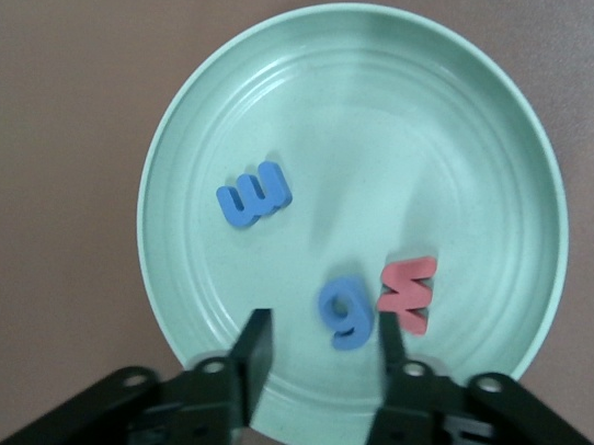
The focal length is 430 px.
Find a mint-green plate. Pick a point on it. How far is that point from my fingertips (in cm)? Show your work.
Where the fingertips would meet: pixel (324, 347), depth ~ 16.4 cm
Mint-green plate: pixel (411, 151), depth ~ 20.2 cm
Forward = object depth - fingertip depth = 20.2 - 16.4 = 3.8 cm
Right of the fingertips ~ 3.9 cm
Down from the fingertips ~ -7.9 cm
Distance = sqrt(forward**2 + right**2 + down**2) = sqrt(3.8**2 + 3.9**2 + (-7.9)**2) = 9.6 cm
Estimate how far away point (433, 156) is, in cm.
20.0
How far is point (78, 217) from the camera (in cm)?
26.0
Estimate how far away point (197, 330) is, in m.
0.218
